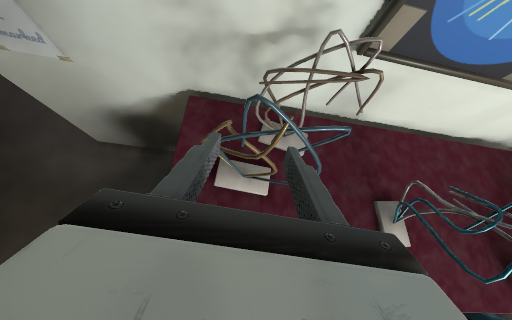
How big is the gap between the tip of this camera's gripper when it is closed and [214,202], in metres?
0.39

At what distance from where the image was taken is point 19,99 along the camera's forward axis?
4.113 ft

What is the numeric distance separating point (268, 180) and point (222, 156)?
0.494 ft

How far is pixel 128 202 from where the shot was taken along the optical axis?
0.07 meters

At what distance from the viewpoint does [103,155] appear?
4.018 feet

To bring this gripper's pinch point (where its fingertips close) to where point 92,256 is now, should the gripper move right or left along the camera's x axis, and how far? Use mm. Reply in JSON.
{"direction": "left", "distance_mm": 41}

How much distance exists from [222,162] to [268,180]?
159 mm

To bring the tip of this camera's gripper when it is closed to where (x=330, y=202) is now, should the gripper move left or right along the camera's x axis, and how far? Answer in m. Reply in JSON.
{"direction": "right", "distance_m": 0.051}

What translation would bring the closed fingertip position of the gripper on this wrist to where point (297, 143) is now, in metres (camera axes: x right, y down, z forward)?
(0.150, -0.047, 0.444)

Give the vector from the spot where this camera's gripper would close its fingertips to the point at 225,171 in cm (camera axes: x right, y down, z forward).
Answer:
(-9.2, 4.8, 36.5)

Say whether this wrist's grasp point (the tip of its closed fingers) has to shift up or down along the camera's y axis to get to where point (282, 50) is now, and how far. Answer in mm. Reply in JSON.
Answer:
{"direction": "up", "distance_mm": 294}

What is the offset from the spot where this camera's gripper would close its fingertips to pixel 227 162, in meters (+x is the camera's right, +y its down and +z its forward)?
(-0.079, 0.019, 0.322)

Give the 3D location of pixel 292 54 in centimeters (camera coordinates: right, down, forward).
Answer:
(10.4, -30.0, 52.3)

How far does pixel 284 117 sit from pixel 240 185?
0.34m

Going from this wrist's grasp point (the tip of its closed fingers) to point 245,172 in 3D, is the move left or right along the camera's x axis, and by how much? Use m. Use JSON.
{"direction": "left", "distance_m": 0.030}

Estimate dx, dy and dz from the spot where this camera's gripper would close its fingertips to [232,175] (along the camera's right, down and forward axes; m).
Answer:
(-0.070, 0.060, 0.365)

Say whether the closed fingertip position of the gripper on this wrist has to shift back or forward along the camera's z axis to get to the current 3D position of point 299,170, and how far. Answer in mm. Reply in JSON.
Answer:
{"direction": "back", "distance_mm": 55}

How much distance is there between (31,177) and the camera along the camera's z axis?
3.651 ft

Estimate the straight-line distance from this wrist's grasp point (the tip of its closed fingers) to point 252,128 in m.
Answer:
0.47

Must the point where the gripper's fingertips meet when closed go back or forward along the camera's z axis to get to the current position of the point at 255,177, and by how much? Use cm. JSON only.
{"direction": "forward", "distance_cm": 34.4}
